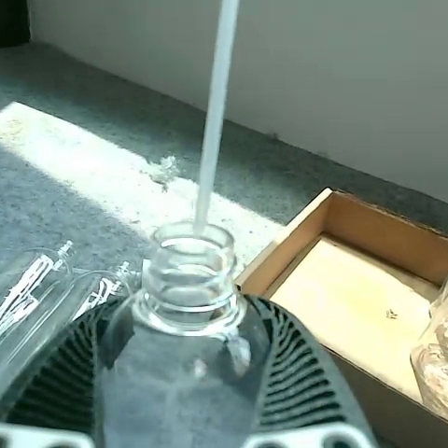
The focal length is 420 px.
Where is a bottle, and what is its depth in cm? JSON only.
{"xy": [184, 349], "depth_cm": 10.1}
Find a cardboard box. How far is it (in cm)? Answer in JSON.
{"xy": [357, 271], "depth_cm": 32.0}
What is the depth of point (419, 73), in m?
0.39
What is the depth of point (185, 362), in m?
0.10
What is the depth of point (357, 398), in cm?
21.3
